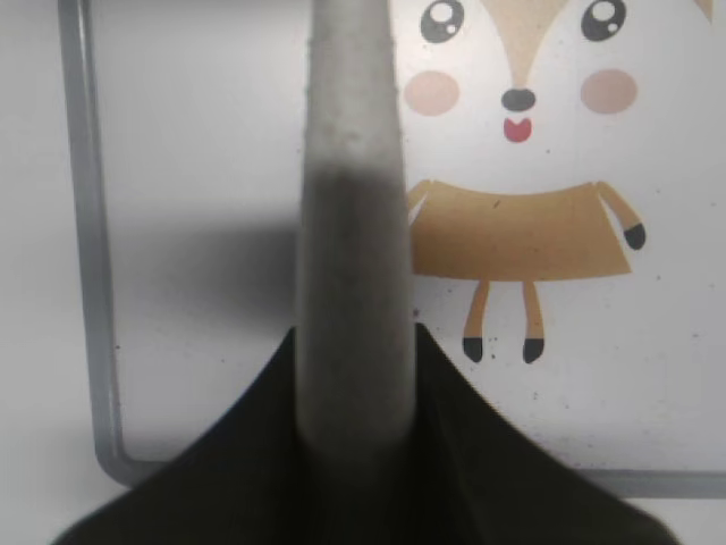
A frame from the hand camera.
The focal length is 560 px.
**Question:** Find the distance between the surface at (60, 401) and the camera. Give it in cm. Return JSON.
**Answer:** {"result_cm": 16.7}

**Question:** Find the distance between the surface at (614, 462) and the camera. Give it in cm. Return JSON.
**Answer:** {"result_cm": 15.7}

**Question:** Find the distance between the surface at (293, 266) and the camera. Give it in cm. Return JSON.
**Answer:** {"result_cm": 15.1}

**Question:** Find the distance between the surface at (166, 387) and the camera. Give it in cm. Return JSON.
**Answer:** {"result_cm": 16.0}

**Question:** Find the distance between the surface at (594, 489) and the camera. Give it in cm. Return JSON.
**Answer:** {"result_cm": 6.5}

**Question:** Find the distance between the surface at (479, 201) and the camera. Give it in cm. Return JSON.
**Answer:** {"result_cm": 14.6}

